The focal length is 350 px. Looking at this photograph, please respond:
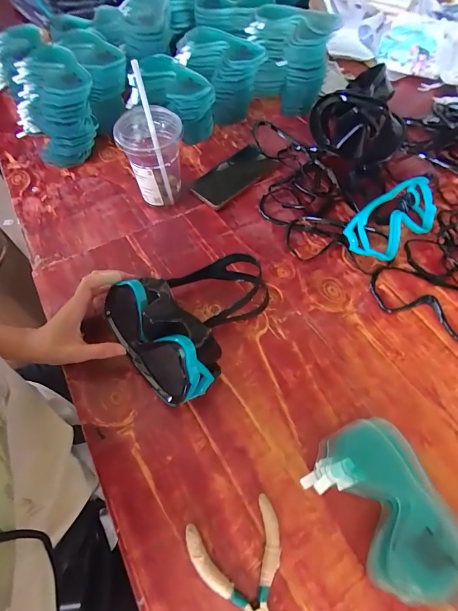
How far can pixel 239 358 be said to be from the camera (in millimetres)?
462

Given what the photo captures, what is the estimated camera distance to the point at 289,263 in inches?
21.16

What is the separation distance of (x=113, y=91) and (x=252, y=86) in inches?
10.16

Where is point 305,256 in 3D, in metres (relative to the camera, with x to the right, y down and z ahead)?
(0.117, -0.075, 0.544)

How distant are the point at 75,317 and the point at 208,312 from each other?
0.569 feet

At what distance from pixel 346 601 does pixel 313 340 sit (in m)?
0.275

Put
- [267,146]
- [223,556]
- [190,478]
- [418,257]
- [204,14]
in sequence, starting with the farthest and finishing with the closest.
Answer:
[204,14]
[267,146]
[418,257]
[190,478]
[223,556]

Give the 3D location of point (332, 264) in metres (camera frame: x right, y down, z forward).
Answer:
(0.156, -0.061, 0.534)

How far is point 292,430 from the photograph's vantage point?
0.424 meters

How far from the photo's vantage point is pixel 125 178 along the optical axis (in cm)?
62.4

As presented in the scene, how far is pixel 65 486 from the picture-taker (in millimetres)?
368

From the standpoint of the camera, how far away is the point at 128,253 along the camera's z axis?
1.794 ft

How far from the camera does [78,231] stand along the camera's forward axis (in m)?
0.563

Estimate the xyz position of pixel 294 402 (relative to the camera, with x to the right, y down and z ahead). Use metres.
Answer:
(0.081, 0.120, 0.440)

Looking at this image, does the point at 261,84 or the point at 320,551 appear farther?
the point at 261,84

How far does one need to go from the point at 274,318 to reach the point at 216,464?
0.202 m

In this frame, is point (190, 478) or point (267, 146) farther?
point (267, 146)

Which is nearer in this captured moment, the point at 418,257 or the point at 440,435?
the point at 440,435

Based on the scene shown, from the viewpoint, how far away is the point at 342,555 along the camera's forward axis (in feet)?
1.187

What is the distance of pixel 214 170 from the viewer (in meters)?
0.630

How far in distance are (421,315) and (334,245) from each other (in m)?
0.156

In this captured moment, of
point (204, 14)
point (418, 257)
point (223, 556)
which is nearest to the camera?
point (223, 556)

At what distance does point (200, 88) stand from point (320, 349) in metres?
0.480
